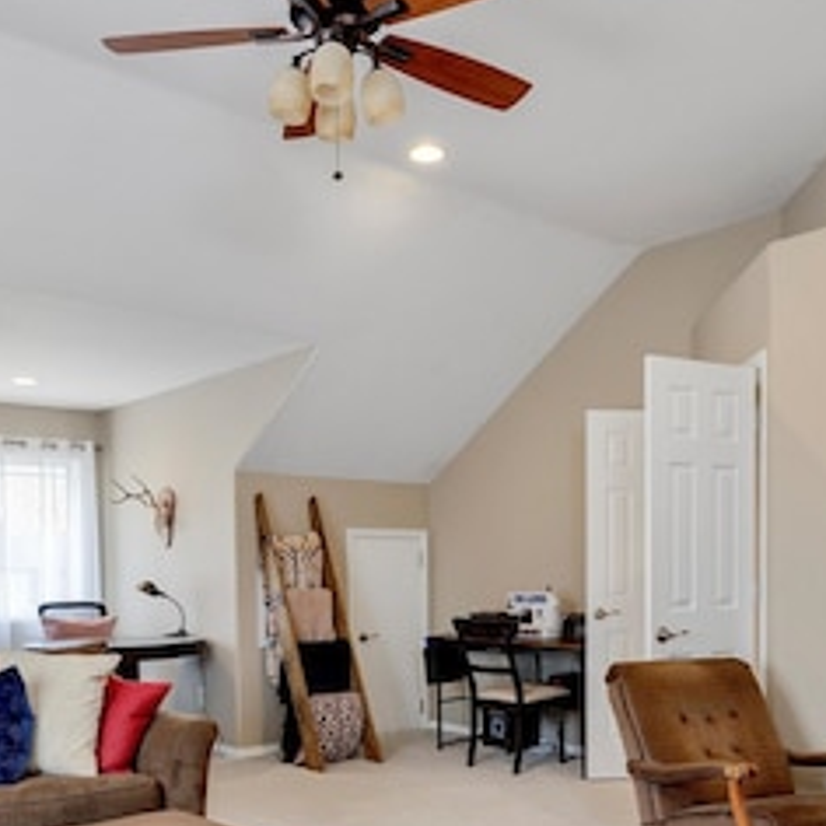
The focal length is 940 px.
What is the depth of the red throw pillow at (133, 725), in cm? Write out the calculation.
Endpoints: (138, 678), (118, 774)
Actual size: about 35.7 cm
Size in the image = sqrt((138 - 118)^2 + (774 - 678)^2) = 98 px
Distance = focal length * actual size / size in the image = 940 * 35.7 / 98 = 342.4 cm
